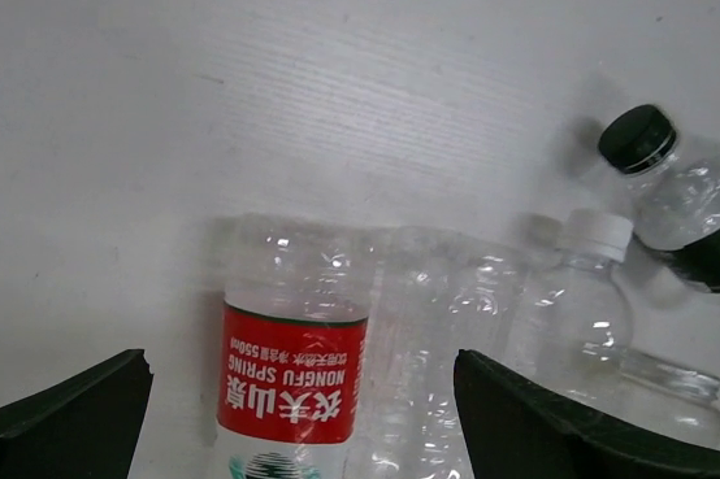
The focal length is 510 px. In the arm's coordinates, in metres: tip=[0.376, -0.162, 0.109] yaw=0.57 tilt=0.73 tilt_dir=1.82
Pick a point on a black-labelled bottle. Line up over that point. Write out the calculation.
Black-labelled bottle: at (677, 173)
Spot straight below the gripper: (274, 327)
Offset right in the image ≈ 0.208 m
Offset up in the image ≈ 0.058 m
Image right, in the arm's axes = (cos(yaw), sin(yaw)) = (cos(0.57), sin(0.57)) = (0.842, 0.540)
Image up, in the arm's axes = (-sin(yaw), cos(yaw)) = (-0.540, 0.842)
Move = offset right × image right + offset up × image up = 0.208 × (0.842, 0.540) + 0.058 × (-0.540, 0.842) = (0.144, 0.161) m
New position = tip + move = (0.376, -0.162) + (0.144, 0.161) = (0.520, -0.001) m
Distance to move = √(0.144² + 0.161²) = 0.216 m
Lined up already (within 0.02 m)? 0.216 ≥ 0.02, so no
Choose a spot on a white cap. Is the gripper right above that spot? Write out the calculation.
White cap: at (591, 231)
Spot straight below the gripper: (274, 327)
Offset right in the image ≈ 0.161 m
Offset up in the image ≈ 0.030 m
Image right, in the arm's axes = (cos(yaw), sin(yaw)) = (cos(0.57), sin(0.57)) = (0.842, 0.540)
Image up, in the arm's axes = (-sin(yaw), cos(yaw)) = (-0.540, 0.842)
Move = offset right × image right + offset up × image up = 0.161 × (0.842, 0.540) + 0.030 × (-0.540, 0.842) = (0.119, 0.112) m
New position = tip + move = (0.376, -0.162) + (0.119, 0.112) = (0.495, -0.050) m
Distance to move = √(0.119² + 0.112²) = 0.163 m
Lined up (within 0.02 m)? 0.163 ≥ 0.02, so no
